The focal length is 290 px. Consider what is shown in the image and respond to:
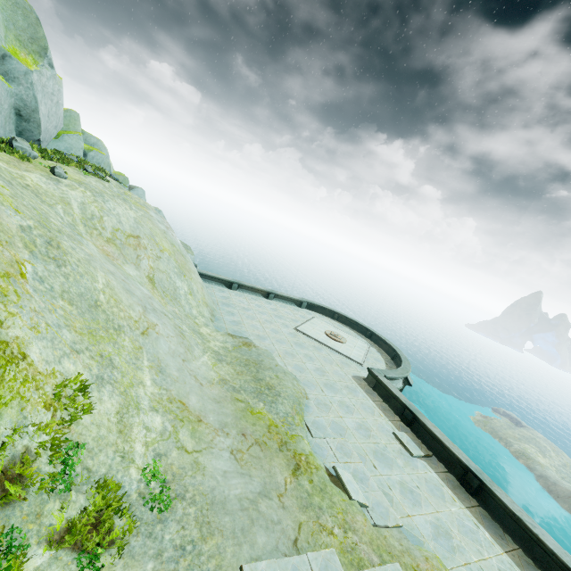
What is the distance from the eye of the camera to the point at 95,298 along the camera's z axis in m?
8.56

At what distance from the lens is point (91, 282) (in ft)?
28.5

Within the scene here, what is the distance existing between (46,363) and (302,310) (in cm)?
2332

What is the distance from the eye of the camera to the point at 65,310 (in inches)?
285

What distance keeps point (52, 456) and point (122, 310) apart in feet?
15.6

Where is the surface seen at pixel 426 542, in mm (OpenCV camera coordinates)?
(4400, 7981, 8883)

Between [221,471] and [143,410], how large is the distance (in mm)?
2694

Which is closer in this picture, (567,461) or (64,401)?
(64,401)

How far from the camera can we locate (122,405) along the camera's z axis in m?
7.33

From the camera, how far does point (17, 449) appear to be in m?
5.18

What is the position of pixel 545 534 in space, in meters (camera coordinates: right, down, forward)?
(9.06, 8.69, 9.95)

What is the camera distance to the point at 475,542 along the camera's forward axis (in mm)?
9570

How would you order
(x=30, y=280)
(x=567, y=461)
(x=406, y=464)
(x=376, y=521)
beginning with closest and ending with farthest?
(x=30, y=280), (x=376, y=521), (x=406, y=464), (x=567, y=461)

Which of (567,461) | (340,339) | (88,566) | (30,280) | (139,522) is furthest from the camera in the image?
(567,461)

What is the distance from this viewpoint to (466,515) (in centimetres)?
1061

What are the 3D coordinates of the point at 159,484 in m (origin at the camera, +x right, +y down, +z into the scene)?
(-2.96, 4.67, 6.69)

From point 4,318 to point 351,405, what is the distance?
13974 mm

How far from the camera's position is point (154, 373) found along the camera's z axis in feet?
30.0

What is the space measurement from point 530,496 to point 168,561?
4744cm

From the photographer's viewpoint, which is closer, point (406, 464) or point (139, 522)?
point (139, 522)

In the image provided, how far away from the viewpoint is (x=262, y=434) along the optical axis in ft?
31.8

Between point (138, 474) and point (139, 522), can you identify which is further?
point (138, 474)

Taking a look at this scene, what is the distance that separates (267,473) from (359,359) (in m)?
14.2
